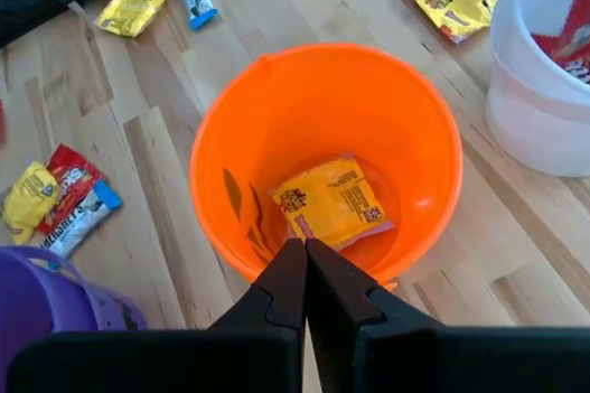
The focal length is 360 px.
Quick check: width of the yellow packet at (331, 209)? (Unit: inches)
2.8
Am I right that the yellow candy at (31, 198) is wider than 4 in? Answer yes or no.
No
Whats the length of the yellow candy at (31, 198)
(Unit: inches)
2.6
